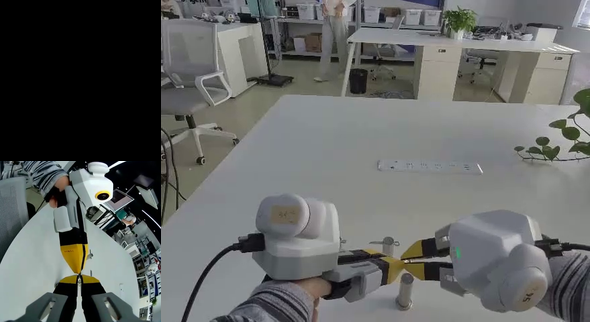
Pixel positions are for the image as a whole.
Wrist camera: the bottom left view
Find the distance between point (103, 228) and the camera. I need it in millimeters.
2227 mm.
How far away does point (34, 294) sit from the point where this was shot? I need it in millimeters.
124 mm.
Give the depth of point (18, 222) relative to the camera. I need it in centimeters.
21.5 cm.
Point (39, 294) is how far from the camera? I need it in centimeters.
13.2 cm.
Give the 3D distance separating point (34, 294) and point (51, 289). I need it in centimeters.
5.1 cm.
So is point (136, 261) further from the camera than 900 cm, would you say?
No.
